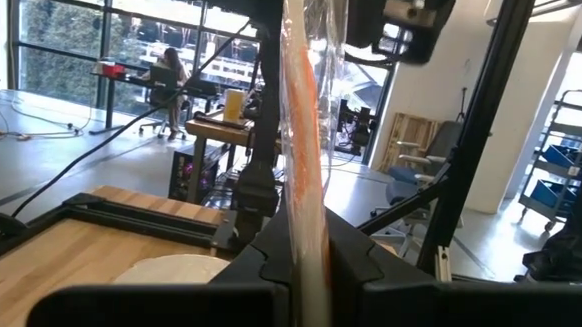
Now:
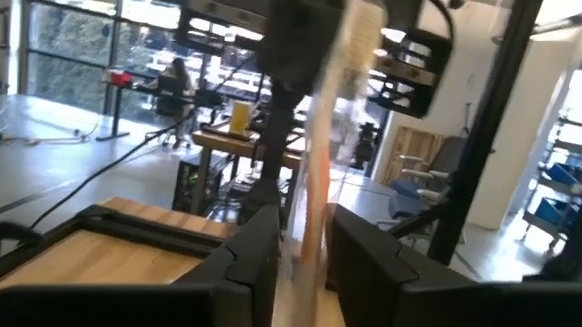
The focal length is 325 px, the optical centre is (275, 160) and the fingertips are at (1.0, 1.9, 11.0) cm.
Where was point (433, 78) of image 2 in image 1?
[434, 17]
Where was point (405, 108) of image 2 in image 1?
[403, 56]
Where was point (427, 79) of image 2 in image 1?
[427, 20]
